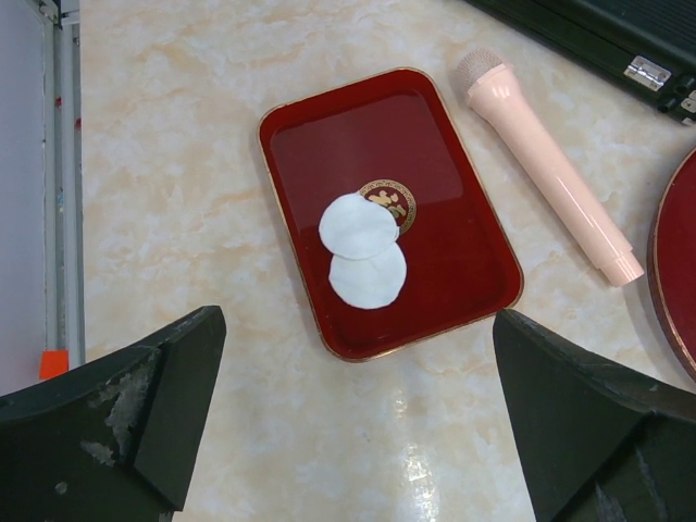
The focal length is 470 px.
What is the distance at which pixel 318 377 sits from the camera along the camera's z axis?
0.37 m

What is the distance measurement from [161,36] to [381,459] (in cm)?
45.6

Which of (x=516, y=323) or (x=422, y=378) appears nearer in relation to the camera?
(x=516, y=323)

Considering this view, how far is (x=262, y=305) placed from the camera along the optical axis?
39.4cm

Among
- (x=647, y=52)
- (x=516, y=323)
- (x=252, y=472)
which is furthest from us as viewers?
(x=647, y=52)

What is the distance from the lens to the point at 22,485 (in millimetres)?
63

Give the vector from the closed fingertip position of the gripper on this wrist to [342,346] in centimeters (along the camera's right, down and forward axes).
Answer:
(-0.7, 4.8, 22.4)

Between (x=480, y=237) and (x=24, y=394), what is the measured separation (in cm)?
35.9

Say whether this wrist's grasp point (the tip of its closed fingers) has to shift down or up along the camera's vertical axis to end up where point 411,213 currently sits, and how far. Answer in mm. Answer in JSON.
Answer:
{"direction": "up", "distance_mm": 60}

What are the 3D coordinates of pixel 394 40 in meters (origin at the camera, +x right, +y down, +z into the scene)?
(0.046, -0.218, 0.463)

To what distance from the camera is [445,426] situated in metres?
0.36

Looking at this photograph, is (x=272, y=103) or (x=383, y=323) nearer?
(x=383, y=323)

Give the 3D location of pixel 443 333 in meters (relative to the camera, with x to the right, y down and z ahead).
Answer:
(0.075, 0.057, 0.372)

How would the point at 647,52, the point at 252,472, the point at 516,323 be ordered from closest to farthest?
1. the point at 516,323
2. the point at 252,472
3. the point at 647,52

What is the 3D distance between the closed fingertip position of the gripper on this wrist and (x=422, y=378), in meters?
0.24

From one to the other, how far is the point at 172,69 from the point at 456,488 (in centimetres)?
45.9

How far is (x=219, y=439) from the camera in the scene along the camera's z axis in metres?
0.36

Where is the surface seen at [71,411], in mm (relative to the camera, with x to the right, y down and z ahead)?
(-43, 24, 73)

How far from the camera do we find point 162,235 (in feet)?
1.37

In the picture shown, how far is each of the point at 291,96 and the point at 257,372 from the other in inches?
10.19

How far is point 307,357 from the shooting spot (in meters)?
0.38

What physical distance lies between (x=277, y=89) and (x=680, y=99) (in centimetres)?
35.8

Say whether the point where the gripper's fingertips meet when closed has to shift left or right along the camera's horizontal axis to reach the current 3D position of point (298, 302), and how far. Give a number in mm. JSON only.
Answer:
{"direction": "left", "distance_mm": 43}

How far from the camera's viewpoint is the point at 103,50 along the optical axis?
18.91 inches

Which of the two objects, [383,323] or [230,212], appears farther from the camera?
[230,212]

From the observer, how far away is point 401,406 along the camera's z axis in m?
0.36

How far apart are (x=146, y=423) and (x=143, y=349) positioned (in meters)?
0.02
